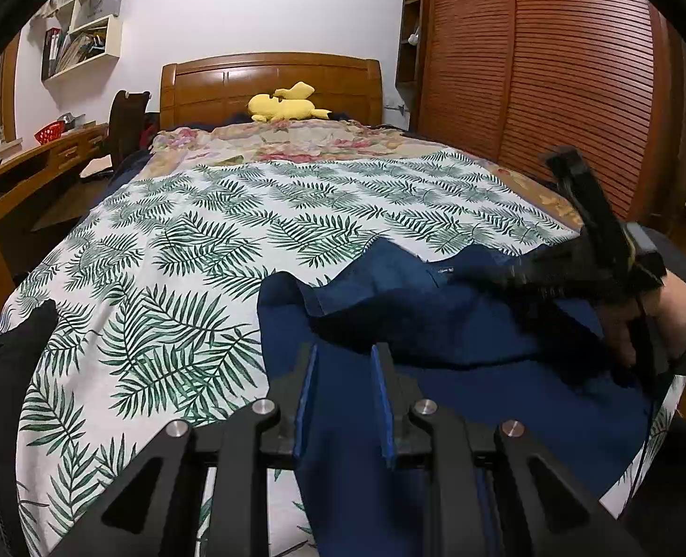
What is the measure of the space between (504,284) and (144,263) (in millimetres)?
430

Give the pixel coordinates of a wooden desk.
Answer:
(20,167)

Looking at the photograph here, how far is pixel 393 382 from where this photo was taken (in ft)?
0.304

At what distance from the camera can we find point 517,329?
21.9cm

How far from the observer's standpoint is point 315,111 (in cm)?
145.1

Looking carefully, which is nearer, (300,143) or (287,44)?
(300,143)

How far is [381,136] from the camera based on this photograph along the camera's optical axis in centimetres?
137.9

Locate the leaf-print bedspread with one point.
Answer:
[208,247]

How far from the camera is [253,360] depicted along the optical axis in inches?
9.45

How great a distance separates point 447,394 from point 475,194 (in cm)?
63.3

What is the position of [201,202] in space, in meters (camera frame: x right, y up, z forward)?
(-0.271, 0.144, 0.490)

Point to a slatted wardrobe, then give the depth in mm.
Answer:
[538,82], 732 mm

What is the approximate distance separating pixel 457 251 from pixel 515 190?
474 millimetres

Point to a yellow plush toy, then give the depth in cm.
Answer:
(284,106), 140.1 cm

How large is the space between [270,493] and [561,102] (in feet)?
4.140

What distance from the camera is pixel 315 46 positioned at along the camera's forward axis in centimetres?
145.4

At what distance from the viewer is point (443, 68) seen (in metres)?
1.230

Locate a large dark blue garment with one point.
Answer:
(494, 398)

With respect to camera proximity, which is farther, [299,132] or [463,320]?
[299,132]

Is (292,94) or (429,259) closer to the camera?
(429,259)

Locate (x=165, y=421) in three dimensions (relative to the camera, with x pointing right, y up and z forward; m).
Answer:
(-0.140, -0.113, 0.176)

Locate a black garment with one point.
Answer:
(2, 364)

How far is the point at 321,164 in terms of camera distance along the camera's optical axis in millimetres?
828
